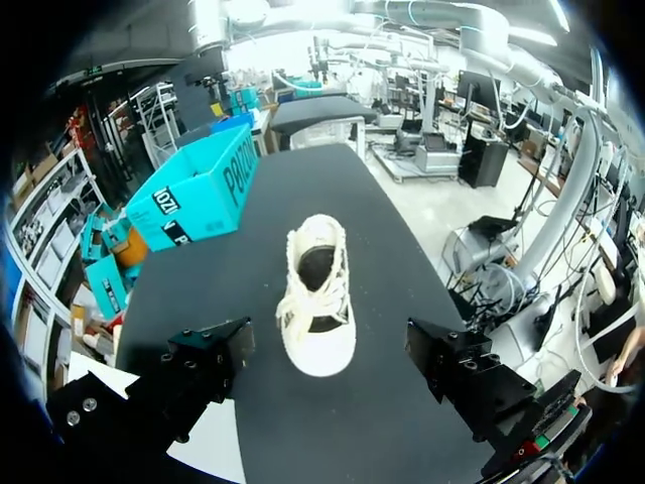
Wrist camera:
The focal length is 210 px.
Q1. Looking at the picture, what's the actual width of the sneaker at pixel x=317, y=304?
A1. approx. 0.081m

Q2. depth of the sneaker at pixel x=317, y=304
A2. approx. 0.240m

